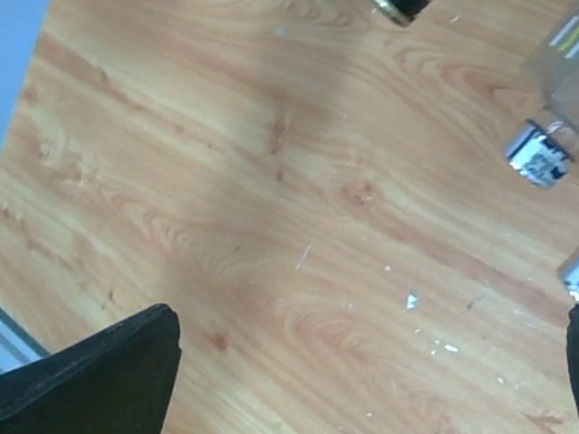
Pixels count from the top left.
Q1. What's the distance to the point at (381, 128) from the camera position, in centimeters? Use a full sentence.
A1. The distance between the lens and the point at (381, 128) is 46.2 cm.

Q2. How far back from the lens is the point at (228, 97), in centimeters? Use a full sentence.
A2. Seen from the camera, the point at (228, 97) lies at a depth of 54.9 cm.

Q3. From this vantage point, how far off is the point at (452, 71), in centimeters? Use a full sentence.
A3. The point at (452, 71) lies at roughly 43.2 cm from the camera.

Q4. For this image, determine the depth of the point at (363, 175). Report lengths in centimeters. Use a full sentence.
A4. The camera sees the point at (363, 175) at a depth of 46.8 cm.

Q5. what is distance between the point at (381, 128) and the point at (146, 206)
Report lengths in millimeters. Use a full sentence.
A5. Going straight from the point at (381, 128) to the point at (146, 206) covers 235 mm.

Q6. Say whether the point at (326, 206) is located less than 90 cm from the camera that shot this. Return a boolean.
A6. true

